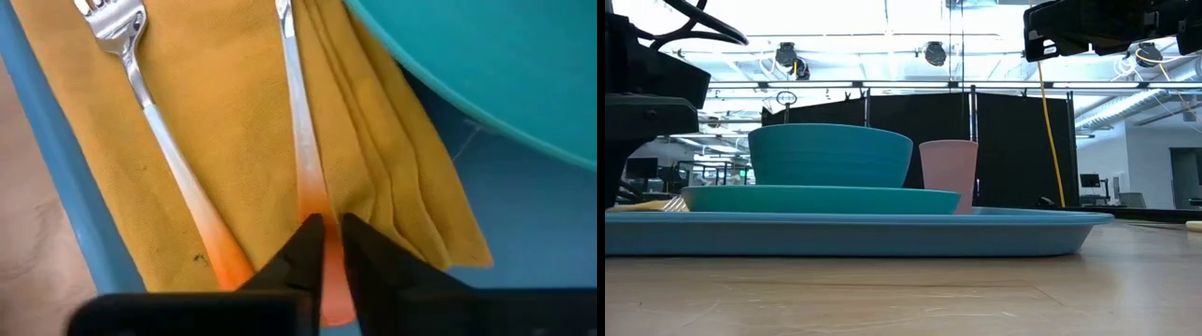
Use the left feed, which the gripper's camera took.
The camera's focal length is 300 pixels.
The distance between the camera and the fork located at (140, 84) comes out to one hundred twenty-five millimetres.
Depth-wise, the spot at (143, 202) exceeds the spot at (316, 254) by forty-seven millimetres.
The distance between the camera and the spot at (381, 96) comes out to one hundred twelve millimetres.
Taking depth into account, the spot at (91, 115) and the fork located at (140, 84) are twenty-five millimetres apart.
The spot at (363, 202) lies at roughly one hundred ten millimetres from the camera.
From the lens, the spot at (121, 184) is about one hundred twenty-two millimetres away.
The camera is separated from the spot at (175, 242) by one hundred twenty millimetres.
